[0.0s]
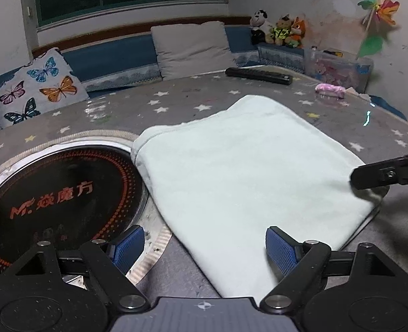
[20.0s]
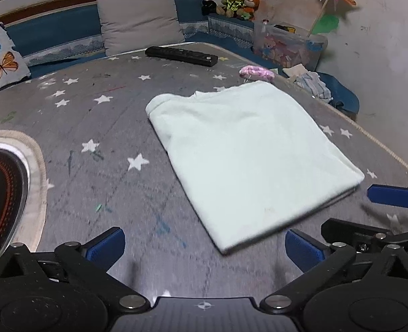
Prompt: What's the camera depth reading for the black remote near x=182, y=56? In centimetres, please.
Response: 48.9 cm.

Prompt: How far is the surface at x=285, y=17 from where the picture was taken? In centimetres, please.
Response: 145.4 cm.

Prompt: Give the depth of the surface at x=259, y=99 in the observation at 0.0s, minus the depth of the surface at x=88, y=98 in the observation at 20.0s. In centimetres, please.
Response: -6.4 cm.

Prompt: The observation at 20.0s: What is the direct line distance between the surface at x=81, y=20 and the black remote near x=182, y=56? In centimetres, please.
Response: 143.7 cm.

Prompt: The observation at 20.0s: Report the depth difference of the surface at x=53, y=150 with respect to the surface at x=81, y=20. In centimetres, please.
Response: -111.2 cm.

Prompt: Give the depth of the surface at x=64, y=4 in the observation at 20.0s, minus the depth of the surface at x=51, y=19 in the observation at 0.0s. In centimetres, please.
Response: -38.3 cm.

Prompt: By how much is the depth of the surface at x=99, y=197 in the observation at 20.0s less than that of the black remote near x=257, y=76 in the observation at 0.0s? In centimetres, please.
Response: 32.8 cm.

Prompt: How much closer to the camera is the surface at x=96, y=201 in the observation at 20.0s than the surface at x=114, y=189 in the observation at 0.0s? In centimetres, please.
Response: 4.1 cm.

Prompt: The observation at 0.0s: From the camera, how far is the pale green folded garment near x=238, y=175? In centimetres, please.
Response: 21.9 cm.

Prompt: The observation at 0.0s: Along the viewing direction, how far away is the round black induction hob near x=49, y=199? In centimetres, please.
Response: 24.4 cm.

